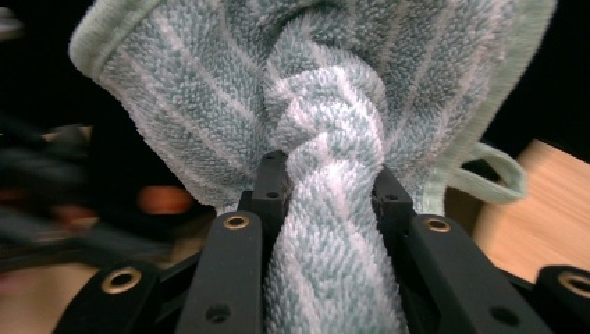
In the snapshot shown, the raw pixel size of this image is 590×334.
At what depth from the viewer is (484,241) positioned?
0.883 ft

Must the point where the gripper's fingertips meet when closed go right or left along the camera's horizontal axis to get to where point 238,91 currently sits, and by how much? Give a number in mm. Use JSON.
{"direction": "left", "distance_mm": 26}

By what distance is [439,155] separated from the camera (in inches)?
4.66

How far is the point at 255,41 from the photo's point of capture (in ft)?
0.299

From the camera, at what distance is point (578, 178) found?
346mm

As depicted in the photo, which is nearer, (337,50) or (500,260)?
(337,50)

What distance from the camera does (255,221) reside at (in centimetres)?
7.1

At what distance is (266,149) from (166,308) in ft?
0.185

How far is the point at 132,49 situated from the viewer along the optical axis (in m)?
0.080

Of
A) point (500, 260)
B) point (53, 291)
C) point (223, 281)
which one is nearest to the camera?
point (223, 281)

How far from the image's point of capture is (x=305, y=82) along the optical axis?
0.087m

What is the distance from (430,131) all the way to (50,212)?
0.593ft

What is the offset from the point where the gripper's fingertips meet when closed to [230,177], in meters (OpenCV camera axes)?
(-0.031, -0.003, -0.007)

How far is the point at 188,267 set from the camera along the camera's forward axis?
71 mm

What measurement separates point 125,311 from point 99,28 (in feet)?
0.221

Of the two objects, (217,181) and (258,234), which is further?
(217,181)

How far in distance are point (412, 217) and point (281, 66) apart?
5.7cm

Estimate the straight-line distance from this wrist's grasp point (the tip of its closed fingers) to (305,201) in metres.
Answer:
0.038

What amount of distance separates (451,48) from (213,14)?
0.072 meters

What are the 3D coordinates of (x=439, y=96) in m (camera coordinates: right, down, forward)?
(0.048, -0.023, 0.101)

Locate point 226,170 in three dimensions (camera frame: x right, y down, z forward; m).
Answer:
(-0.023, 0.001, 0.102)

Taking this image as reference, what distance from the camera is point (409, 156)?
0.112 metres

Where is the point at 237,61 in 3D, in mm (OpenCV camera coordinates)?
(-17, -32, 92)

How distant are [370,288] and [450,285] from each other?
0.017 m

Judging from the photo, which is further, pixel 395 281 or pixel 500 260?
pixel 500 260

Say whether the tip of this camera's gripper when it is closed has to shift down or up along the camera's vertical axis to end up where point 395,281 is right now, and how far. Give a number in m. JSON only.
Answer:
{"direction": "down", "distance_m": 0.021}

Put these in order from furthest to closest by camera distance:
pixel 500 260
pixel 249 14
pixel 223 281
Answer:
pixel 500 260 > pixel 249 14 > pixel 223 281
